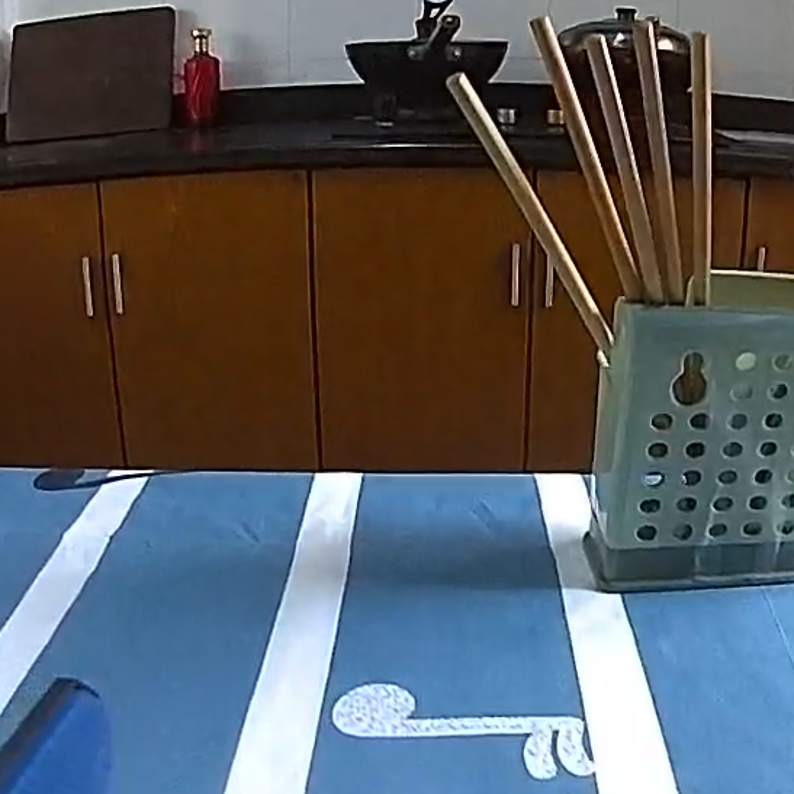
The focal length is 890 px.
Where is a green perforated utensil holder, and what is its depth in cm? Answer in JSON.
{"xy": [730, 408], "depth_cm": 38.6}
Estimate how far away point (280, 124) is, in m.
1.805
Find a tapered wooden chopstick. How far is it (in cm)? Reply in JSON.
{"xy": [610, 231], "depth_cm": 35.1}
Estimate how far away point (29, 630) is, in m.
0.366
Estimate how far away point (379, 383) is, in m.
1.564
